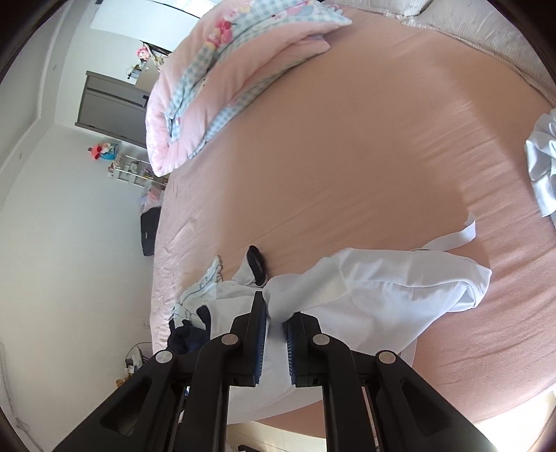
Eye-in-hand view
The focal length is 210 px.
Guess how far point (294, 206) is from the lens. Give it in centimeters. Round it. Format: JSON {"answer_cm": 37}
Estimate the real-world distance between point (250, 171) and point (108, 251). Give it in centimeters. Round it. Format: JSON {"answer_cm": 212}
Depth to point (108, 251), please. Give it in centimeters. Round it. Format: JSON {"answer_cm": 173}
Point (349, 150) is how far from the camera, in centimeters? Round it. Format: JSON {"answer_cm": 31}
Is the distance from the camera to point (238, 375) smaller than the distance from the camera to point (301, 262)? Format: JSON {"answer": true}
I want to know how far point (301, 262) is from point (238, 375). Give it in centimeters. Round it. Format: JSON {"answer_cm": 27}
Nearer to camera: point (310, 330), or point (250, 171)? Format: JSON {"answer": "point (310, 330)"}
